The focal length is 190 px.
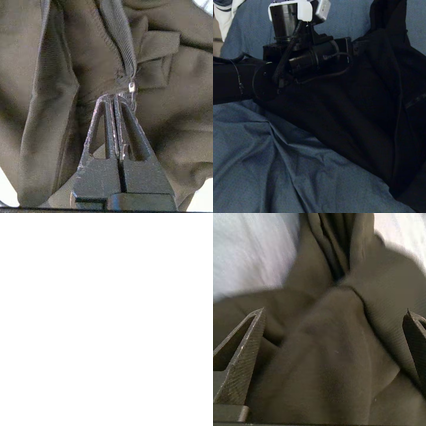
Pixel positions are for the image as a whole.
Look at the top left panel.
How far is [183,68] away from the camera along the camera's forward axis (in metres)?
0.227

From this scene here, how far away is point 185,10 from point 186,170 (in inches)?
6.88

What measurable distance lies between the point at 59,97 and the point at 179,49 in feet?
0.489

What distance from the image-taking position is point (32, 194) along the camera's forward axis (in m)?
0.204

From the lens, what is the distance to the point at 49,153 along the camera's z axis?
0.647ft

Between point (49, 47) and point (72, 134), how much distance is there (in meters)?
0.093

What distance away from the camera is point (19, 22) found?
206mm

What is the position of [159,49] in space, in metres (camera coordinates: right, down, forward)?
(0.059, -0.064, 0.215)

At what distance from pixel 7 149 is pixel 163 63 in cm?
21.1

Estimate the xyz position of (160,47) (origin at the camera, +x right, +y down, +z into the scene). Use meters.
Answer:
(0.059, -0.066, 0.215)

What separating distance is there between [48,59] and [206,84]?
17.3cm

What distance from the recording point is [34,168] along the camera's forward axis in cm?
20.0

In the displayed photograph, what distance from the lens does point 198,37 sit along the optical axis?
8.57 inches

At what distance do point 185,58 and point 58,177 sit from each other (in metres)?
0.196

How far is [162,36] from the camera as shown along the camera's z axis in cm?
21.3

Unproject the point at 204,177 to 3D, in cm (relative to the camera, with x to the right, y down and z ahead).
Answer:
(10.7, 7.8, 21.3)

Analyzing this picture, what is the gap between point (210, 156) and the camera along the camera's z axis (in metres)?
0.203

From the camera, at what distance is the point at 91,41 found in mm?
194
